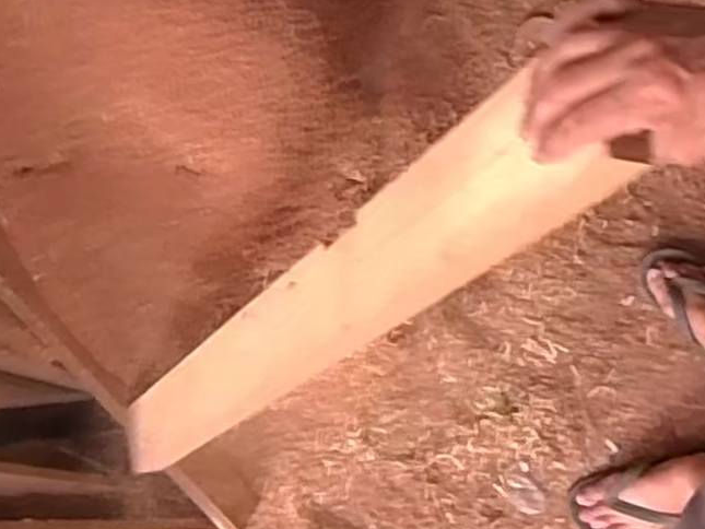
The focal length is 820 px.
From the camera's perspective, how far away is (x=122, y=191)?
3.914ft

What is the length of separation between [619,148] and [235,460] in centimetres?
93.5

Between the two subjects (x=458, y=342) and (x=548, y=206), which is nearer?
(x=548, y=206)

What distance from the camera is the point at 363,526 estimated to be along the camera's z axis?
128.3cm

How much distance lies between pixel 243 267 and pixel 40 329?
0.286 m

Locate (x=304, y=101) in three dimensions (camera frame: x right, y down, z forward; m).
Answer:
(-0.067, -0.232, 1.169)

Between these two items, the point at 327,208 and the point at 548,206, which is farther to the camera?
the point at 327,208

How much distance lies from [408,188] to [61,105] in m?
0.675

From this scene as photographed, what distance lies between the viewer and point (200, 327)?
121.0 cm

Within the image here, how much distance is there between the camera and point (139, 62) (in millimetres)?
1101

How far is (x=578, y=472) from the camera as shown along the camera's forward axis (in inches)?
51.70

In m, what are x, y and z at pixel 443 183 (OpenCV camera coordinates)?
(0.067, -0.059, 0.596)

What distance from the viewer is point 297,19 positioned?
116.5cm

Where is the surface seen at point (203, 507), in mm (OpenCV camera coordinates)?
(-217, 358, 1221)

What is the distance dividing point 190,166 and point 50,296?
264 millimetres

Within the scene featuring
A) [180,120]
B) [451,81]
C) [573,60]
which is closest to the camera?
[573,60]

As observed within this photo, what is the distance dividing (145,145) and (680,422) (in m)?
0.947

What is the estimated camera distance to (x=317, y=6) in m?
1.221

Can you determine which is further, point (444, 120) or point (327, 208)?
point (444, 120)

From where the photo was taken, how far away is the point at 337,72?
1199 mm

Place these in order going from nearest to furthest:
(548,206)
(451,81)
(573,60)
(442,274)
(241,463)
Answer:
(573,60)
(548,206)
(442,274)
(241,463)
(451,81)

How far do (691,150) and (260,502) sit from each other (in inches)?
38.28

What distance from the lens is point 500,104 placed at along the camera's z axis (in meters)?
0.543
